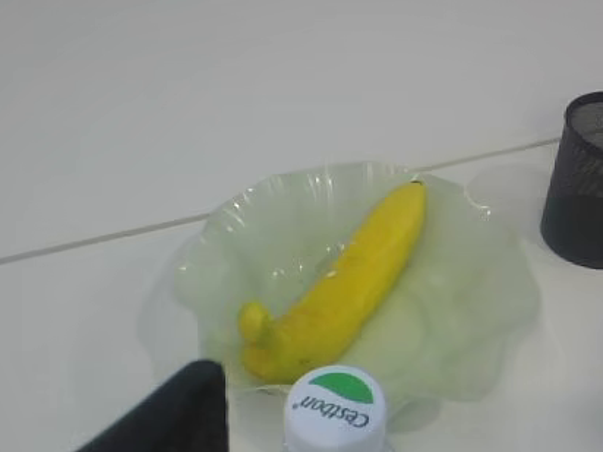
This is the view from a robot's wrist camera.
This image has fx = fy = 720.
<question>Compute the distance along the gripper's forward axis from the finger tips to the pale green plate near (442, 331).
a. 10.6 centimeters b. 31.0 centimeters c. 18.1 centimeters</question>
<answer>b</answer>
<question>Tell me if the pale green plate is further right than the fingers.
a. No b. Yes</question>
<answer>b</answer>
<question>L/R offset to the banana from the tips?
a. right 5.9 centimeters b. left 5.9 centimeters</question>
<answer>b</answer>
